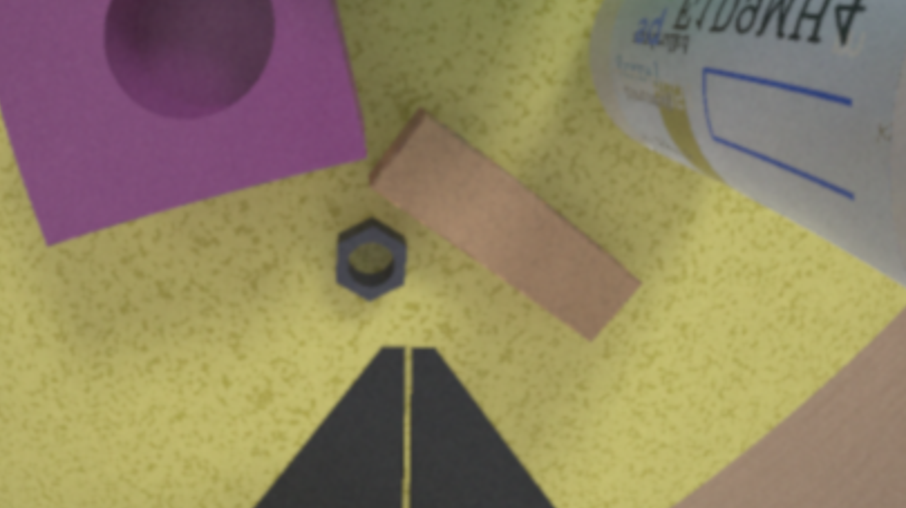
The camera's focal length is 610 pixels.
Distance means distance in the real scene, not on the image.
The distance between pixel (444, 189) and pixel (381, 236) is 2.2 centimetres.
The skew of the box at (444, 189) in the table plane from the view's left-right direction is 38 degrees.
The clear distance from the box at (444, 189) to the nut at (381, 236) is 0.9 centimetres.
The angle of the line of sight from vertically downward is 22 degrees.
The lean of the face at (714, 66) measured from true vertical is 0 degrees.
